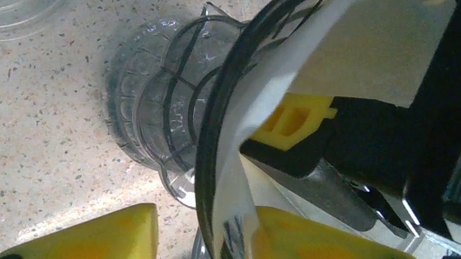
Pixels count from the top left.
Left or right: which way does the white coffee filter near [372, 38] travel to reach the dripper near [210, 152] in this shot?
Left.
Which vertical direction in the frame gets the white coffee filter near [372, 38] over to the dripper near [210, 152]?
Down.
